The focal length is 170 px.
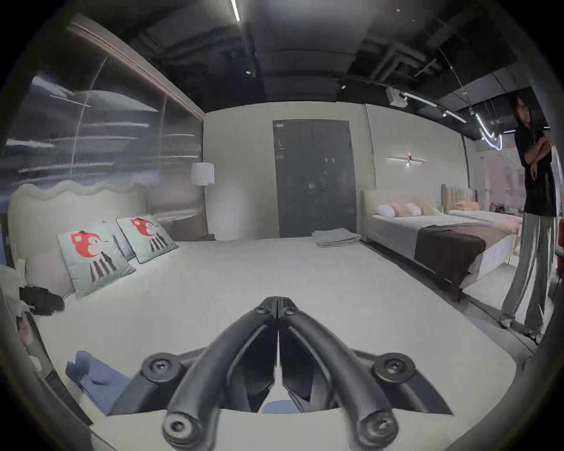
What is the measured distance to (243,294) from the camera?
553 millimetres

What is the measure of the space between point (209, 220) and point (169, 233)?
1.153 meters

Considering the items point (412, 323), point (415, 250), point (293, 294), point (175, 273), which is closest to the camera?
point (412, 323)

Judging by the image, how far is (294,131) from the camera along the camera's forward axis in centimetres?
272.1

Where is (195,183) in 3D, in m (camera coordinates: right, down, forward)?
(-1.227, -0.607, 2.117)

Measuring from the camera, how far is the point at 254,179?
2.864m

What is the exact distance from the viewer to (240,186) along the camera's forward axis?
9.442 ft

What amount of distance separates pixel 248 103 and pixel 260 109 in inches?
12.59

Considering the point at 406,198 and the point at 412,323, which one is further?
the point at 406,198

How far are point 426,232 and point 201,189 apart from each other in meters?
3.350

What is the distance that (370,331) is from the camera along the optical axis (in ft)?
1.066

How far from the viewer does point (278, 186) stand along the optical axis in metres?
2.881

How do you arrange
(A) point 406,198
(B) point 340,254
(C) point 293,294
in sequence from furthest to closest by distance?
1. (A) point 406,198
2. (B) point 340,254
3. (C) point 293,294

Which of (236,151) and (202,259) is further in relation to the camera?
(236,151)

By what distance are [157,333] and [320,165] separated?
9.950 ft

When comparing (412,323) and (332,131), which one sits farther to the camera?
(332,131)

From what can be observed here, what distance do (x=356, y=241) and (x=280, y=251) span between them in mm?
516

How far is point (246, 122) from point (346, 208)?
2469 millimetres

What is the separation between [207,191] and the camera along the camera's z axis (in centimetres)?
289.1

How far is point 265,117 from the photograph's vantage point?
105.74 inches

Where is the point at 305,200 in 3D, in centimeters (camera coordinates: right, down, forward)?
(40.7, -46.1, 290.9)

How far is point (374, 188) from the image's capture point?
2.832 meters

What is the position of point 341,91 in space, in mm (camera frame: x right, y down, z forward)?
(1223, -2779, 2557)
